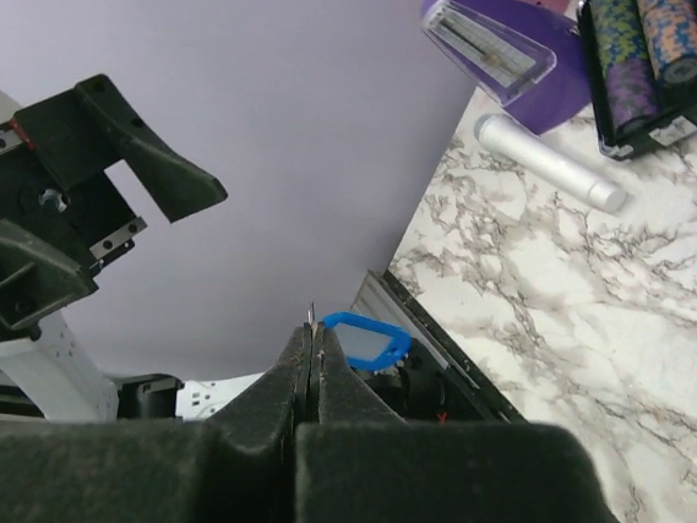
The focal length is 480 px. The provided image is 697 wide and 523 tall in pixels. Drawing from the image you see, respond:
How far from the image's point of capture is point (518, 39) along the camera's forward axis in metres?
0.511

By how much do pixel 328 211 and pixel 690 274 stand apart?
20.07 inches

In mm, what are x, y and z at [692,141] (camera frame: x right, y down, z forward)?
(306, -107, 433)

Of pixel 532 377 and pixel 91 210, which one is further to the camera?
pixel 532 377

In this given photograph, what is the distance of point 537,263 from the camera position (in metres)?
0.549

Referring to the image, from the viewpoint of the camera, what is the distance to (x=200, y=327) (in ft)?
2.647

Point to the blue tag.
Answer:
(365, 342)

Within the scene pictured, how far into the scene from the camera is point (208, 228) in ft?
2.417

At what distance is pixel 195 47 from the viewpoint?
62.7 cm

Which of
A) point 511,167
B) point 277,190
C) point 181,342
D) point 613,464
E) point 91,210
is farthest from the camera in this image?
point 181,342

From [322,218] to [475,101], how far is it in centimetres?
29.6

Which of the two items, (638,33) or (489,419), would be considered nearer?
(638,33)

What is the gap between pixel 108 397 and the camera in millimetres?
507

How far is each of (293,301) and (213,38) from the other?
0.430 metres

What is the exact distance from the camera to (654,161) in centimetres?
45.9

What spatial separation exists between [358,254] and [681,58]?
53.1 cm

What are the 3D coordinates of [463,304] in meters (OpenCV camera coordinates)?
(0.151, 0.057, 0.636)

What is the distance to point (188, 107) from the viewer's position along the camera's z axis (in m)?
0.654
